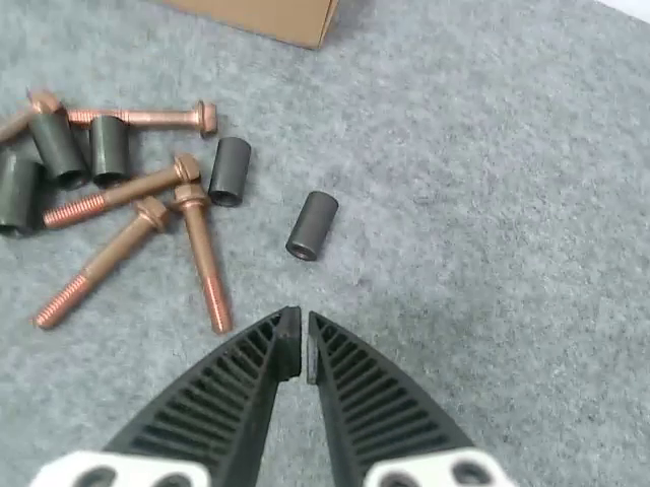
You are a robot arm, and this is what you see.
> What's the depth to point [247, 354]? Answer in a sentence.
Point [247, 354] appears at a camera distance of 11.2 cm.
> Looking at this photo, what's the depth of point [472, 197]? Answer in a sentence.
The estimated depth of point [472, 197] from the camera is 29.1 cm.
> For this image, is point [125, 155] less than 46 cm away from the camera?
Yep.
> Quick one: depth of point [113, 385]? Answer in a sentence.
In camera coordinates, point [113, 385] has a depth of 20.3 cm.
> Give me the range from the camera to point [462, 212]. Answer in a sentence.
The z-distance from the camera to point [462, 212] is 28.5 cm.
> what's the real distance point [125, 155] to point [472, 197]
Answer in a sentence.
The estimated distance from point [472, 197] to point [125, 155] is 20.2 cm.
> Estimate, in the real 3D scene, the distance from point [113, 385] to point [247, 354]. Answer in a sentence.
A string stretched from point [113, 385] to point [247, 354] would measure 12.4 cm.
